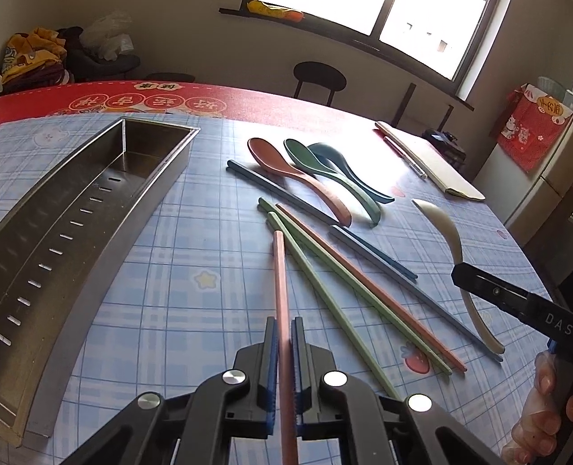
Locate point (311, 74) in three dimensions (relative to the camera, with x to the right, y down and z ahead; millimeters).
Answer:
(115, -721, 1104)

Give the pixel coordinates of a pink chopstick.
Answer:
[282, 296]

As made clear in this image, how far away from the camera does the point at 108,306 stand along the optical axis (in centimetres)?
14.1

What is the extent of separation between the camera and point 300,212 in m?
0.26

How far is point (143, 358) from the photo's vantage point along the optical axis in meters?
0.13

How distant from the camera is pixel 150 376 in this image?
12.1 centimetres

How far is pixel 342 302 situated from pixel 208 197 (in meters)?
0.15

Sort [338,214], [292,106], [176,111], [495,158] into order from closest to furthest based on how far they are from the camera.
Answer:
[338,214], [176,111], [292,106], [495,158]

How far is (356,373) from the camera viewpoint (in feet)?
0.52

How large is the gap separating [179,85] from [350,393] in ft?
1.94

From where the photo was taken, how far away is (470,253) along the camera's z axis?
31.9 centimetres

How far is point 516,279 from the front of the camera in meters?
0.32

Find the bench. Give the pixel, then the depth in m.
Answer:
[177, 278], 0.173 m

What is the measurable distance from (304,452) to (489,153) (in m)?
2.31

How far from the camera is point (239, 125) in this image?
38.1 cm

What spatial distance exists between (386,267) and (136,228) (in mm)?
209

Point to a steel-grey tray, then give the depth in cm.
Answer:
[73, 206], 18.6 cm

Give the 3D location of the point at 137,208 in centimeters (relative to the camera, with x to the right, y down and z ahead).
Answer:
(-10.1, -1.8, 16.7)

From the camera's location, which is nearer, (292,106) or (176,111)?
(176,111)

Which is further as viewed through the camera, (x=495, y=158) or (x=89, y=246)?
(x=495, y=158)
